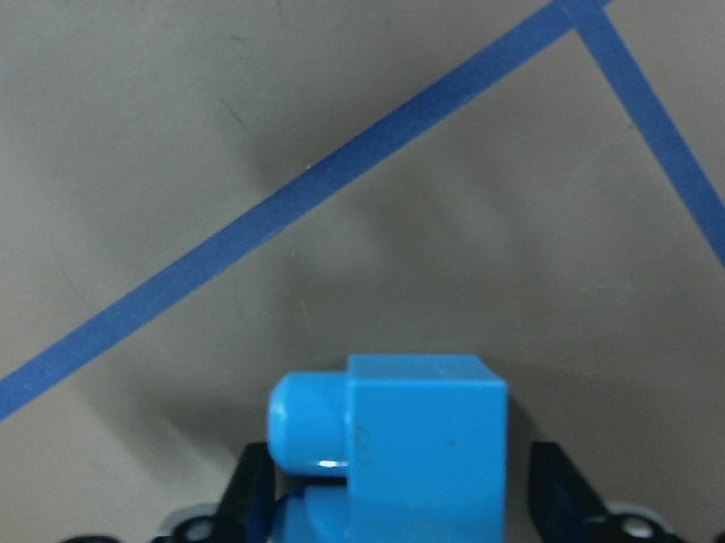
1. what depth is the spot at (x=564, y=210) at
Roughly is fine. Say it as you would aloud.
One hundred fifty-four millimetres
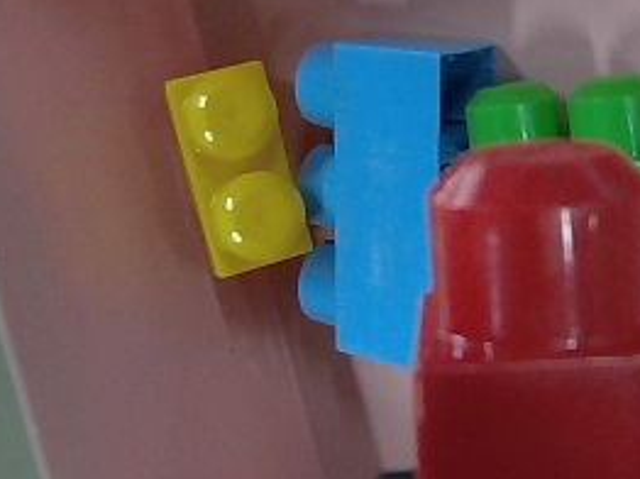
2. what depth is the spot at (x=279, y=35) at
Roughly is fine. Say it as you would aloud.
Three hundred eighty-four millimetres
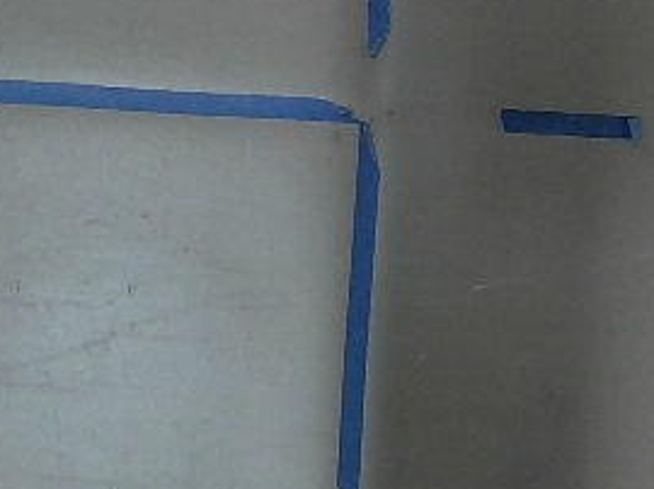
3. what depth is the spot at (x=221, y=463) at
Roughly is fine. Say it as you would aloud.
Five hundred eleven millimetres
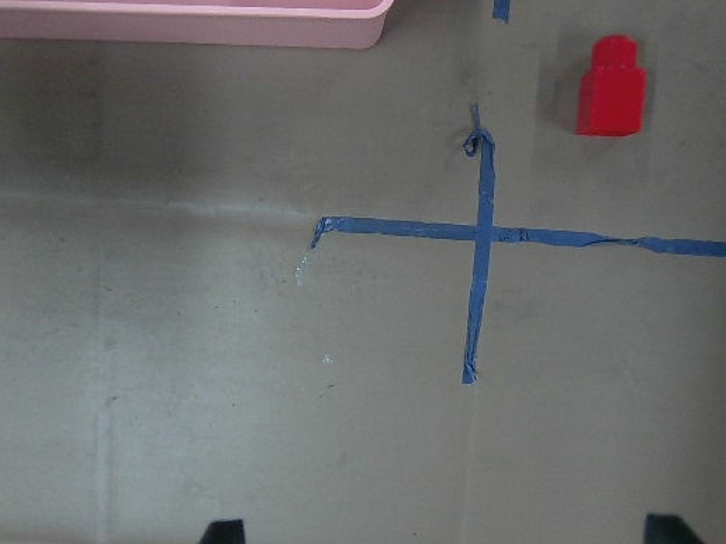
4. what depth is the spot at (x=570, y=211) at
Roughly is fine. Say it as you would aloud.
Four hundred twenty-seven millimetres
